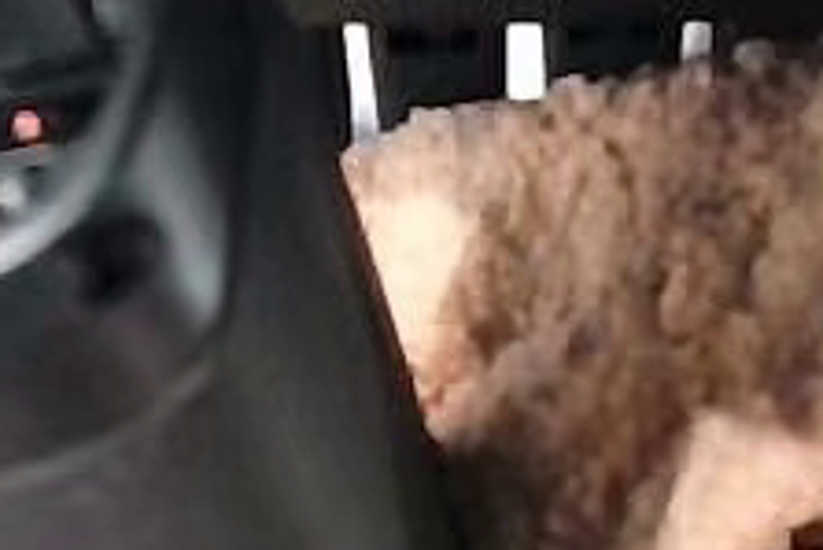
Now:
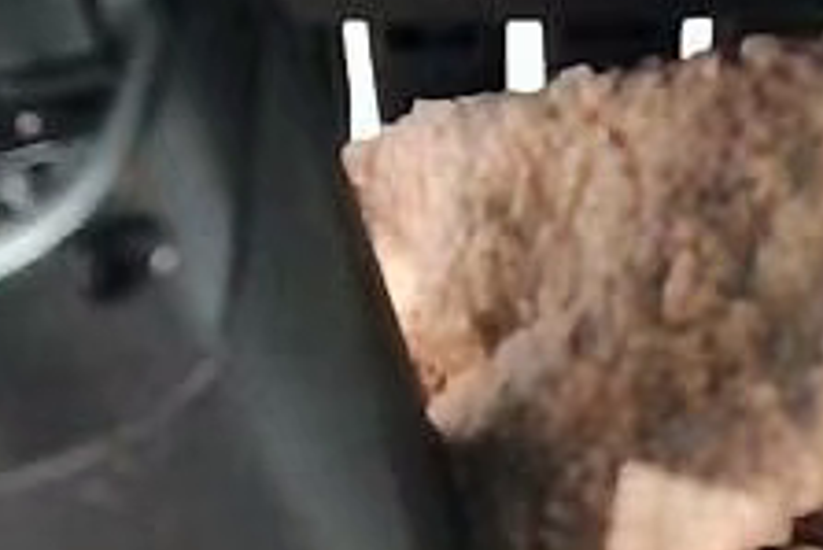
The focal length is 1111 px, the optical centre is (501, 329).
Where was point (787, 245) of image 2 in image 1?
moved
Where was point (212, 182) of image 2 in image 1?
on the gripper
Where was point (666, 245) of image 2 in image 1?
moved
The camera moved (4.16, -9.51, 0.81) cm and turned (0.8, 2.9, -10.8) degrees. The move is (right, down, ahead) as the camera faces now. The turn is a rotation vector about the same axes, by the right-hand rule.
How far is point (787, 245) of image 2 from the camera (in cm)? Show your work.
In image 1: it moved, so can't triangulate
Depth by eye ≈ 7.3 cm
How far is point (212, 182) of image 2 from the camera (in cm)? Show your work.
In image 1: it moves with the camera, so can't triangulate
Depth by eye ≈ 5.6 cm
